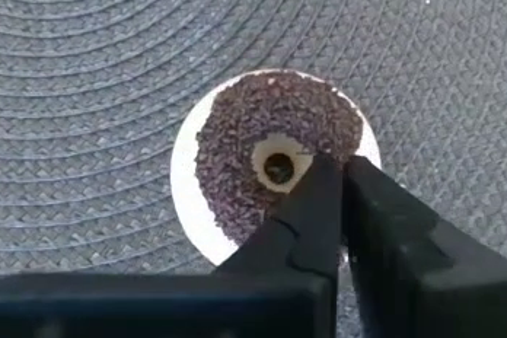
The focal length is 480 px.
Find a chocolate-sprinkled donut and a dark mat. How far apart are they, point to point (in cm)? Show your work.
Chocolate-sprinkled donut: pixel (258, 158), depth ≈ 11.6 cm
Dark mat: pixel (42, 24), depth ≈ 12.9 cm
Difference across the image ≈ 6.9 cm
Depth difference = 12.9 - 11.6 = 1.3 cm
Distance = √(difference across the image² + depth difference²) = √(6.9² + 1.3²) = 7.0 cm
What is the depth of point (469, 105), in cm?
12.9
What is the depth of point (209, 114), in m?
0.12
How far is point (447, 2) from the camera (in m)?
0.14
